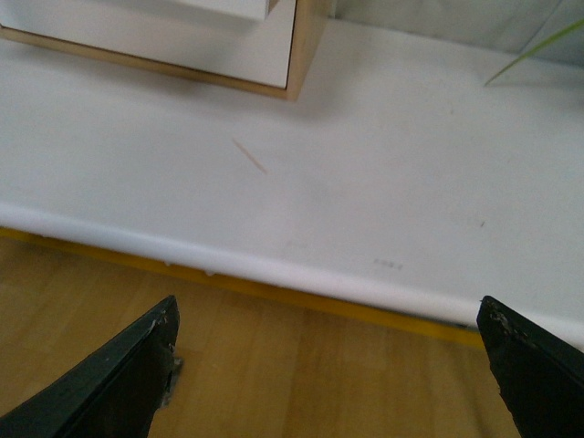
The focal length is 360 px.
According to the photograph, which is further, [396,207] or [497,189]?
[497,189]

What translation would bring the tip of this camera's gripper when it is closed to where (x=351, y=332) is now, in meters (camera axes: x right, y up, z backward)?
(0.149, -0.266, -0.859)

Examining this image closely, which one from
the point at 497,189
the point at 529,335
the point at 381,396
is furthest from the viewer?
the point at 381,396

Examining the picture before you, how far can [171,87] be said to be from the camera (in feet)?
1.247

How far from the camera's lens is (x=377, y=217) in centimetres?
29.5

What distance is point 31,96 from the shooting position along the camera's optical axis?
13.69 inches

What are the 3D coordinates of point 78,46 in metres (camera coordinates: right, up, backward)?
(-0.234, 0.193, -0.392)

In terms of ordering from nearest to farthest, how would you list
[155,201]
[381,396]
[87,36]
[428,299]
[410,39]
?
1. [428,299]
2. [155,201]
3. [87,36]
4. [410,39]
5. [381,396]

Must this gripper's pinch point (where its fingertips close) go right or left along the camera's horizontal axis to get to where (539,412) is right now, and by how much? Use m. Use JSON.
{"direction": "right", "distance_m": 0.045}

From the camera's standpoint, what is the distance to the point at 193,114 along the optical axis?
35.4 centimetres

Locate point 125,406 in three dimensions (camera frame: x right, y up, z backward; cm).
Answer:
(-3.5, -3.8, -7.6)

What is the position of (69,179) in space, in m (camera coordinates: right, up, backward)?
(-0.176, 0.035, -0.285)

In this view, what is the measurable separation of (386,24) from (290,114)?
30.0 centimetres

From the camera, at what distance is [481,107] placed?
1.418 feet

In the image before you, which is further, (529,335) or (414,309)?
(414,309)

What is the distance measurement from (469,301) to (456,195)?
109 mm

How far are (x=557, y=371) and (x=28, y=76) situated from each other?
47.3 cm

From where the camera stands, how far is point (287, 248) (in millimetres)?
265

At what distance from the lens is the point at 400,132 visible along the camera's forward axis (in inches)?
14.86

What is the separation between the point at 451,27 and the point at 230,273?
0.512 m

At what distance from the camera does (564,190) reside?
346 millimetres

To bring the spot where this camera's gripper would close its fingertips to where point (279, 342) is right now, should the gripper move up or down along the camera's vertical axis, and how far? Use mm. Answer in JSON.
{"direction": "down", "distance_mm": 285}

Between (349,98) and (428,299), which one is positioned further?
(349,98)

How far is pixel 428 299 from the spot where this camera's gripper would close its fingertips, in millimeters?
177

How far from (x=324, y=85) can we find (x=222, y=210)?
0.732ft

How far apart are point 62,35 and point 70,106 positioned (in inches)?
4.17

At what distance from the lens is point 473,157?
36.5 cm
